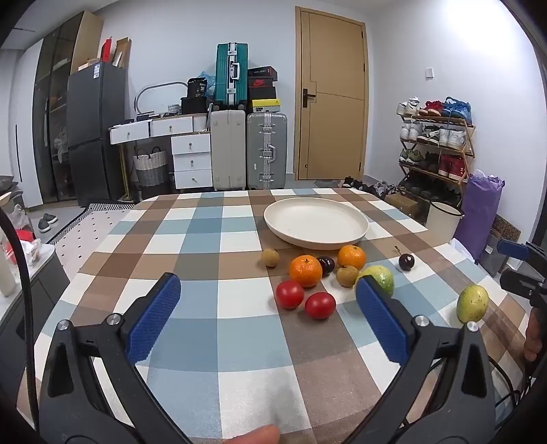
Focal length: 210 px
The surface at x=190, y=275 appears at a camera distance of 0.282 metres.
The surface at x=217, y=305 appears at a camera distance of 0.234 metres.
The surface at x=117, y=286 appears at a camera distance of 0.235 metres.
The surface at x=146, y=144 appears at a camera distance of 1.893 metres.
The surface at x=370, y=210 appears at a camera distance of 0.530 metres.
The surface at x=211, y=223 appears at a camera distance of 0.437 metres.
